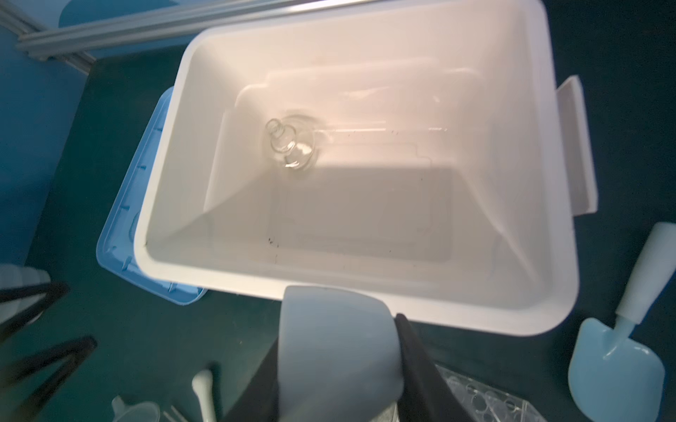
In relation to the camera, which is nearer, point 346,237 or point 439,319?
point 439,319

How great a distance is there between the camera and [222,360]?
0.342m

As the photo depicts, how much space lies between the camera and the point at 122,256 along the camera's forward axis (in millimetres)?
412

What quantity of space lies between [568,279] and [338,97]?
28.2cm

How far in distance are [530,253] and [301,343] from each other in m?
0.167

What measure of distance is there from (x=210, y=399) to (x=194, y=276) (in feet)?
0.804

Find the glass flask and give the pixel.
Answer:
(291, 146)

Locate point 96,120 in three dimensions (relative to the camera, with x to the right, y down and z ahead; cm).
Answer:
(-54.4, -15.2, 52.7)

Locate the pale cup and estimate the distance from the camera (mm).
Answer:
(337, 350), 67 mm

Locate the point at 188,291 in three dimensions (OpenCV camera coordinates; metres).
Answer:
(-0.236, 0.144, 0.368)

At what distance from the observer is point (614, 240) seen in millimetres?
271

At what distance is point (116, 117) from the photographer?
0.514 m

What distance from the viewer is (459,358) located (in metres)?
0.278

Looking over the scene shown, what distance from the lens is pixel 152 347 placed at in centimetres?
37.1

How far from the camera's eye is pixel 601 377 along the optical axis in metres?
0.243

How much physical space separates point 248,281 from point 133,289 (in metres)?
0.375

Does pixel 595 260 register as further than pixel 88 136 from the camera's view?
No

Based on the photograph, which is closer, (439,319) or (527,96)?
(439,319)

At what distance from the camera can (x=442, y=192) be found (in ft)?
1.059
